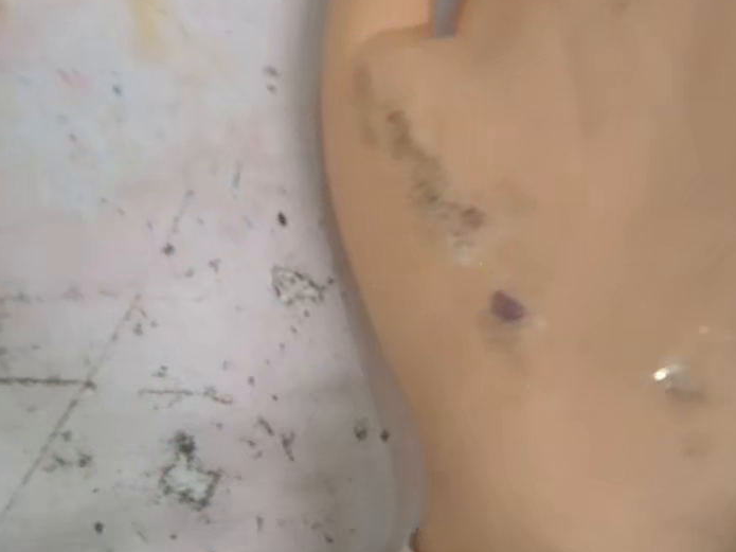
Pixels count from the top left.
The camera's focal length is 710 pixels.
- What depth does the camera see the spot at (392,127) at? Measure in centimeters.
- Looks like 11.8 centimeters.
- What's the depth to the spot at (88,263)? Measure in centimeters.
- Depth: 10.9 centimeters.
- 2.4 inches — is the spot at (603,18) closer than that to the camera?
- No
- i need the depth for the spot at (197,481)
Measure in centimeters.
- 12.1 centimeters or so.
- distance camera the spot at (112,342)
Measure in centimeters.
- That's 11.1 centimeters.
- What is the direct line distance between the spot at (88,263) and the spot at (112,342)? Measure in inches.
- About 0.5 inches apart.
